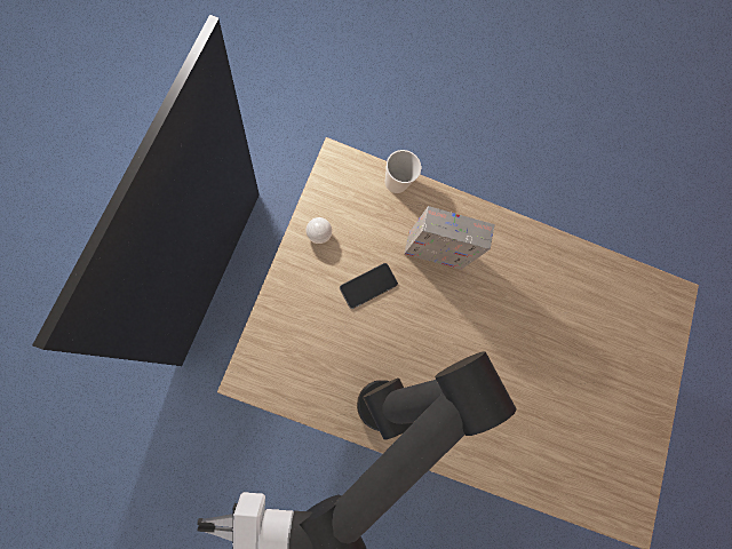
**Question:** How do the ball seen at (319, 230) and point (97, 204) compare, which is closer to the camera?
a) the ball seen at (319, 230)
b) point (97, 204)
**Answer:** a)

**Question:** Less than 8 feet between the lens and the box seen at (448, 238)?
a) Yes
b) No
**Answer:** a)

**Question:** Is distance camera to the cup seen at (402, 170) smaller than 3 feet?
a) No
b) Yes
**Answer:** a)

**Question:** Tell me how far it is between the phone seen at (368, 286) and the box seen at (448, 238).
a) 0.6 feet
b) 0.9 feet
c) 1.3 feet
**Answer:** b)

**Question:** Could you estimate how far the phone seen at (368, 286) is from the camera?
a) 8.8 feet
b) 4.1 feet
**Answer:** b)

